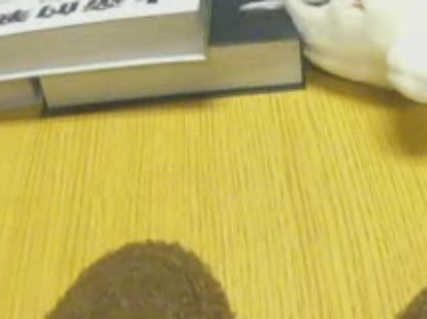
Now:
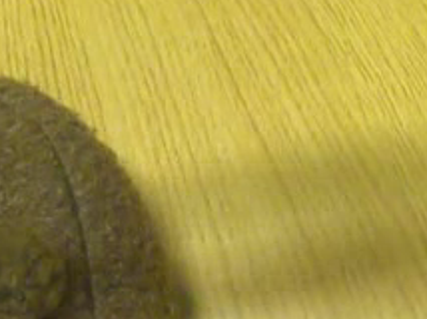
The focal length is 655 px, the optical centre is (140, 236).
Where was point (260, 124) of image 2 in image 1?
out of view
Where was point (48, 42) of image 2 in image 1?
out of view
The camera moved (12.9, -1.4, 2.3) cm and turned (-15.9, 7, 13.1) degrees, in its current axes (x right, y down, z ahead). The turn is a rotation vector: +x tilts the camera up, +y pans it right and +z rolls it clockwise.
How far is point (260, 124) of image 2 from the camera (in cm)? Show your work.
In image 1: out of view, so can't triangulate
Estimated depth ≈ 21.2 cm
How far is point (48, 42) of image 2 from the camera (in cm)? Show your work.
In image 1: out of view, so can't triangulate
Estimated depth ≈ 24.7 cm
